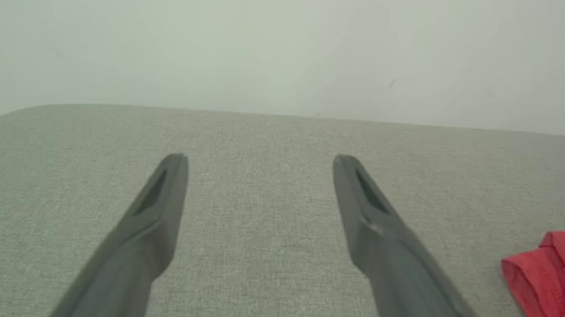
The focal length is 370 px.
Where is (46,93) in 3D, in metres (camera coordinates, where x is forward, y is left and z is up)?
(0.609, 0.423, 0.117)

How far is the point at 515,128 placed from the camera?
2.361 feet

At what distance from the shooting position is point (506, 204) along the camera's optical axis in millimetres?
335

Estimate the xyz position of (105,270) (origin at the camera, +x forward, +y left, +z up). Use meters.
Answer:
(0.067, 0.034, -0.022)

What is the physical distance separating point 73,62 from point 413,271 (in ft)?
2.19

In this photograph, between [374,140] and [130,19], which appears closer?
[374,140]

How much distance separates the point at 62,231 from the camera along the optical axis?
0.25 meters

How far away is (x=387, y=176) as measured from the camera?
13.85 inches

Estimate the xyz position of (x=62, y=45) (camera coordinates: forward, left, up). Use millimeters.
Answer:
(571, 370, 192)

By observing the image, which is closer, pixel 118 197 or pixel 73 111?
pixel 118 197

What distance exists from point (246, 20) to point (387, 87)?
10.68 inches

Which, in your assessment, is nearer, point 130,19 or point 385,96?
point 130,19

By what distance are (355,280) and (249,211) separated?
94mm

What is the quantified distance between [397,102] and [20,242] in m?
0.61

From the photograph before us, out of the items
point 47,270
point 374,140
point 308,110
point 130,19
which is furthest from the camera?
point 308,110

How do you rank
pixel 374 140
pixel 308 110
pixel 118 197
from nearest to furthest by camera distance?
pixel 118 197 → pixel 374 140 → pixel 308 110

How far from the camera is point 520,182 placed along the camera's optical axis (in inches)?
14.74

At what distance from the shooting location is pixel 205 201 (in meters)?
0.29

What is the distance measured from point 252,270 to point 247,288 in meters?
0.01

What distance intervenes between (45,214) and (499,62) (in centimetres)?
71.0

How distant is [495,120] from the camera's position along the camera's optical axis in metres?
0.71

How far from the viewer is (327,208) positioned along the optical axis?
0.30 metres

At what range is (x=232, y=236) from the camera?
0.26 metres
